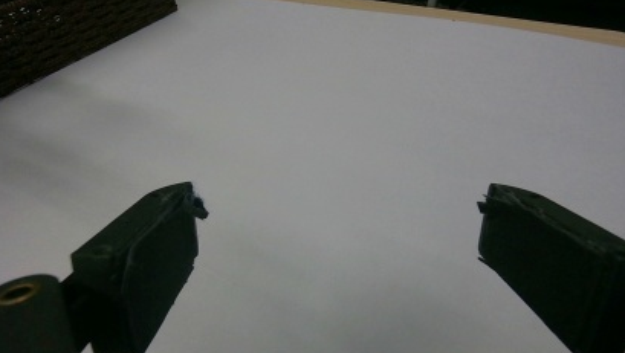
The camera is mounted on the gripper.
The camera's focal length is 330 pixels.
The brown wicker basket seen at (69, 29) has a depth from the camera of 35.9 cm.
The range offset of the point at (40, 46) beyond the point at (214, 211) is 12.2 cm.
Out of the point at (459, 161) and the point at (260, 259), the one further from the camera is the point at (459, 161).
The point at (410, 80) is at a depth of 31.1 cm.
